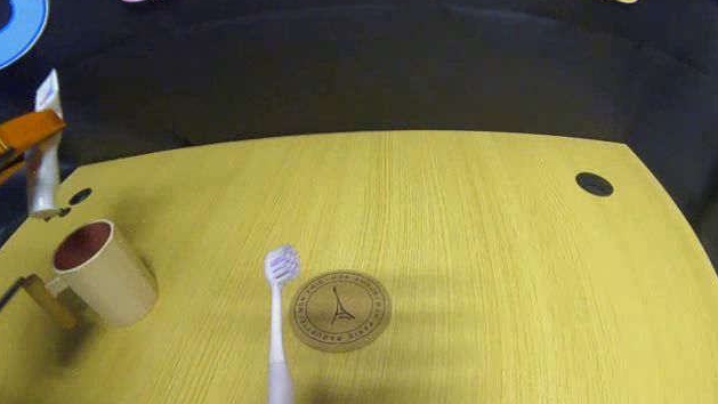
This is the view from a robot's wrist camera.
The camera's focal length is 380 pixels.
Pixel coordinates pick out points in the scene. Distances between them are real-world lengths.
The distance of the spot at column 579, row 300 from the spot at column 216, row 251 is about 37.8 cm.
The estimated depth of the spot at column 216, row 251 from the camera is 37.0 cm.
The camera's distance to the spot at column 292, row 147 is greater than its distance to the spot at column 1, row 349 by 29.3 cm.
Out of the spot at column 558, row 362 and the spot at column 579, row 300, the one further from the camera is the spot at column 579, row 300.
The spot at column 404, row 95 is at a depth of 50.4 cm.
The camera's distance to the spot at column 119, row 316 comes out to 27.7 cm.
The straight-line distance between the spot at column 292, row 147 and the spot at column 558, row 362 is 46.6 cm.
Measured point to point, the spot at column 1, row 349 and the spot at column 404, row 95 are 67.2 cm apart.
